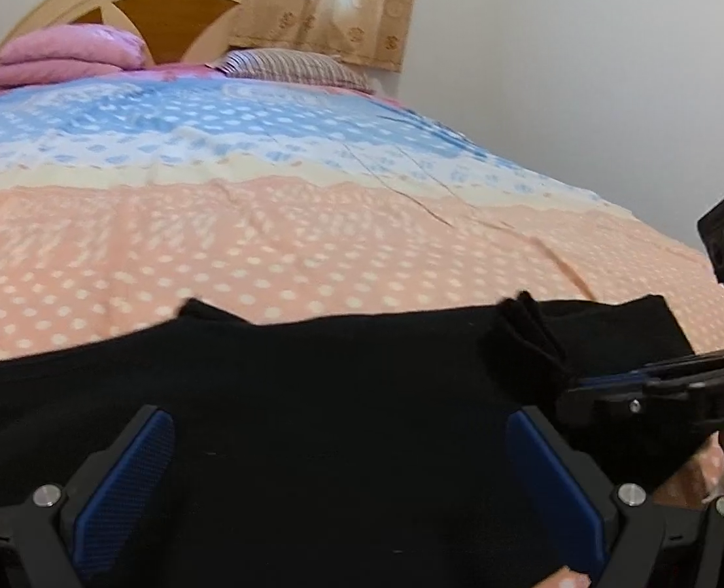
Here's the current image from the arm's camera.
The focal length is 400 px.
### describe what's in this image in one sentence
A black piece of cloth lies on a bed with a patterned cover, with pillows and a headboard at the far end and gripper fingers in the foreground.

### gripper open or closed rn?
Open

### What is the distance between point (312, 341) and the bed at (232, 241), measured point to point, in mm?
140

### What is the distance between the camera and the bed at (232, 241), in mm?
287

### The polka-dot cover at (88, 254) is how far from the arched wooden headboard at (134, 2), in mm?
1654

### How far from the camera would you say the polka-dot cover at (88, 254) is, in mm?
240

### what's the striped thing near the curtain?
It looks like a striped pillow.

